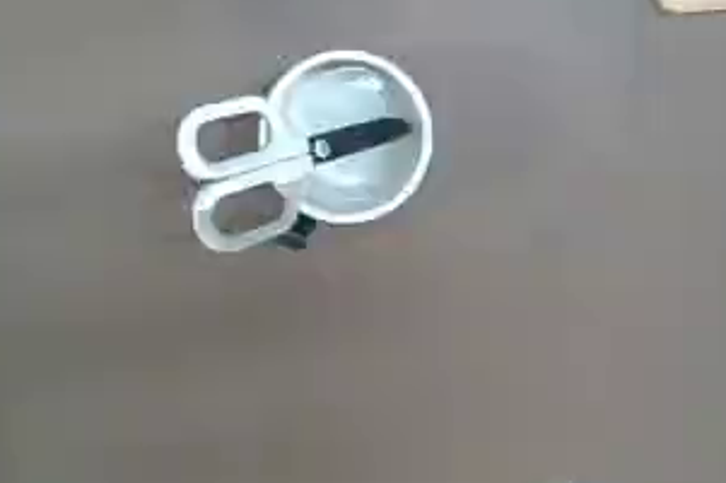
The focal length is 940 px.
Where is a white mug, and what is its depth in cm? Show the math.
Position in the image: (343, 88)
Edges: (289, 70), (323, 221)
Size in the image = sqrt((323 - 289)**2 + (221 - 70)**2) = 155 px
True size ~ 8.7 cm
Distance from the camera = focal length * true size / size in the image = 940 * 8.7 / 155 = 52.8 cm
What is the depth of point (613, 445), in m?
0.645
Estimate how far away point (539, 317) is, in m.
0.628
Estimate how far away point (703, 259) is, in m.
0.619
